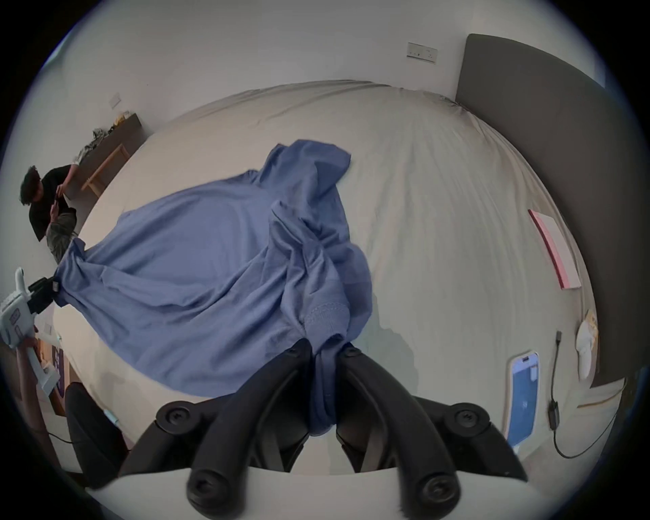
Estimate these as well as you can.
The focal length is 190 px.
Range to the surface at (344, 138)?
The depth is 0.389 m.

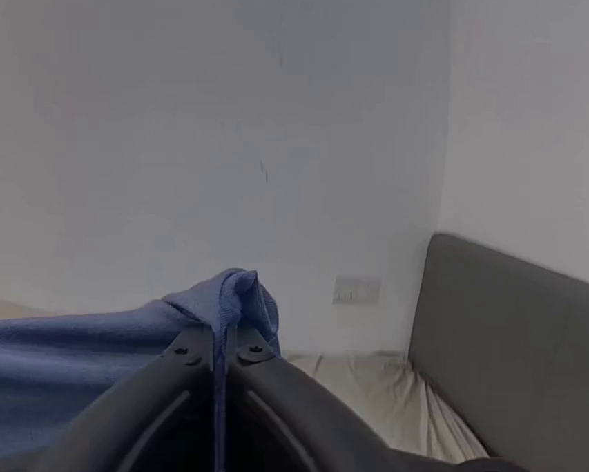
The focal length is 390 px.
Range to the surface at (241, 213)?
The depth is 1.350 m.

